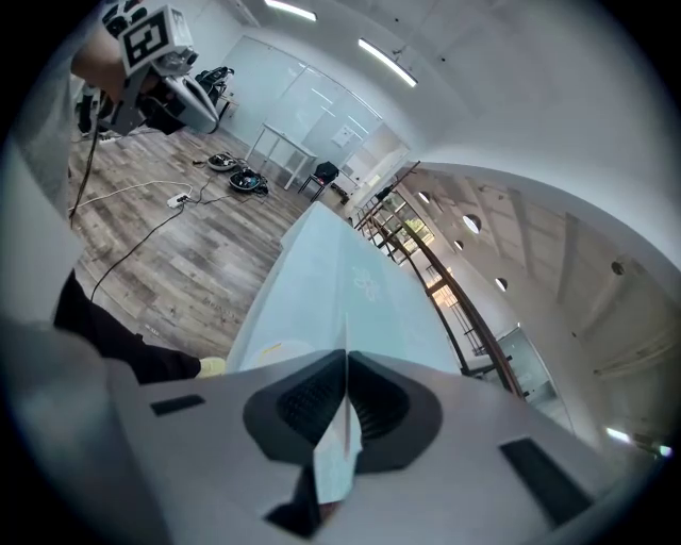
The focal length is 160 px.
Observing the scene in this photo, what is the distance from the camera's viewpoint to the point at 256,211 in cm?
164.3

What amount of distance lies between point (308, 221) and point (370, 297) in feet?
1.16

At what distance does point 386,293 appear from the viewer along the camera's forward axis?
0.64 metres

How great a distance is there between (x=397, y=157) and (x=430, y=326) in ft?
13.59

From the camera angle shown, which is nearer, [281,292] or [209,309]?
[281,292]

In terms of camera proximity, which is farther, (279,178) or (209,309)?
(279,178)

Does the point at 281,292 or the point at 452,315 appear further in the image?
the point at 452,315

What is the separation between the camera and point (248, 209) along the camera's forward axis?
154.8 cm

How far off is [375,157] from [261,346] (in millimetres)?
4670

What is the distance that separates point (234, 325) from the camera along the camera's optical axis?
2.644 feet

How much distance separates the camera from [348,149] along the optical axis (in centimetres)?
317.0

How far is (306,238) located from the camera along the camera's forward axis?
1.591 ft

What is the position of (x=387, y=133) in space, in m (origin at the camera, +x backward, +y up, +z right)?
(-3.076, 3.259, 0.971)

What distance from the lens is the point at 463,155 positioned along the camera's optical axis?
5.645 ft

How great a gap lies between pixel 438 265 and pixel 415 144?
135.51 inches

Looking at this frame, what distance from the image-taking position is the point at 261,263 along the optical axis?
125.0 cm

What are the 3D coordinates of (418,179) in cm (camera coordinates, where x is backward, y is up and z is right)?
(-497.2, 323.3, 254.0)
